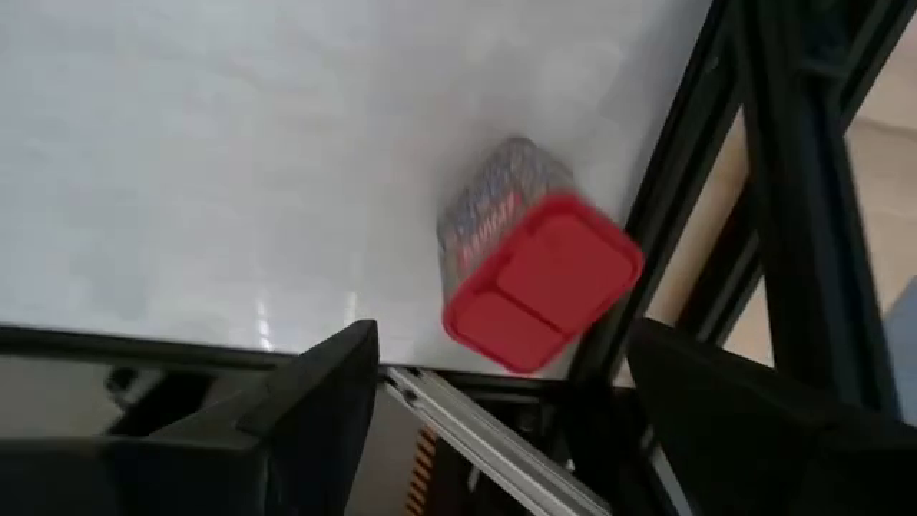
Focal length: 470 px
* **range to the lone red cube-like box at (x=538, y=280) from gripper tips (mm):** 47
